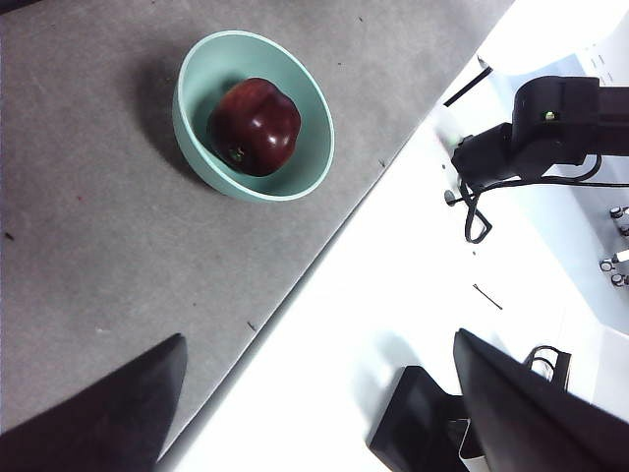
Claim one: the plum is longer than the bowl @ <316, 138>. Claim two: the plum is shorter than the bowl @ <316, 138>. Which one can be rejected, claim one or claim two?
claim one

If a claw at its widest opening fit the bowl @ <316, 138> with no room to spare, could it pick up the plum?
yes

